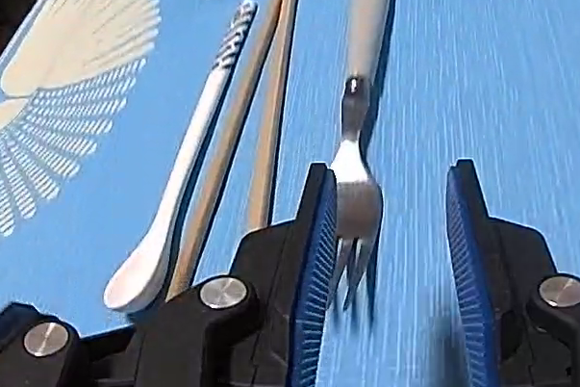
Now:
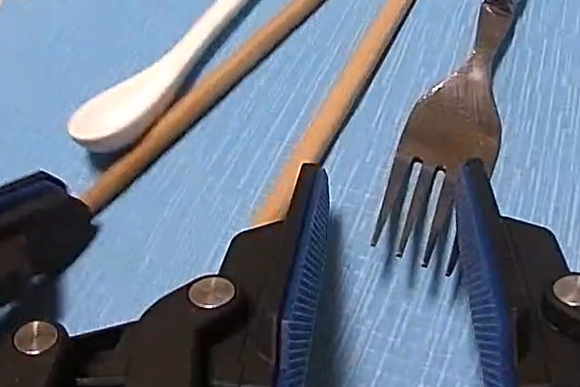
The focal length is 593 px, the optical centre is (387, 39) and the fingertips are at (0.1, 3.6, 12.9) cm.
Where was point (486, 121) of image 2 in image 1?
[368, 192]
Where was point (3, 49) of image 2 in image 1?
[29, 263]
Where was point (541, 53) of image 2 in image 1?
[401, 119]
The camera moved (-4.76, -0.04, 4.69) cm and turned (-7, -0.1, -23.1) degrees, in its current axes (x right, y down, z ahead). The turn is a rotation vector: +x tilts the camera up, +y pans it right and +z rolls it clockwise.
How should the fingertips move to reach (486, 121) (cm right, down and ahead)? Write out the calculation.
Match in image 1: (368, 192)
Lens distortion: small
Corrected for the turn = (368, 192) rotated by (7, 0.1, 23.1) degrees = (326, 100)
Parallax in x = 326 - 486 = -160 px
Pixels from centre = 326 - 387 = -61 px
Depth = (focal length × move right - pixels from centre × move ahead) / parallax = (593 × (-4.76) - (-61) × 4.69) / (-160) = (-2822.68 - (-286.09)) / (-160) = -2536.59 / (-160) = 15.9 cm
Right of the camera = (x - centre x) × depth / focal length = (486 - 387) × 15.9 / 593 = 2.7 cm
Down from the camera = (y - centre y) × depth / focal length = (121 - 39) × 15.9 / 593 = 2.2 cm
From the fingertips = (right, down, depth) - fingertips = (2.7, 2.2, 15.9) - (0.1, 3.6, 12.9) = (2.6, -1.4, 3.0) cm
Between the fingers? no
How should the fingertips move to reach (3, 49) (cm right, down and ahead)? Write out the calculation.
Match in image 1: (29, 263)
Lens distortion: too large to triangulate
Depth by eye ≈ 18.9 cm
Right of the camera ≈ -14.5 cm
Down from the camera ≈ 0.4 cm
From the fingertips = (right, down, depth) - fingertips = (-14.5, 0.4, 18.9) - (0.1, 3.6, 12.9) = (-14.6, -3.2, 6.0) cm
Between the fingers? no
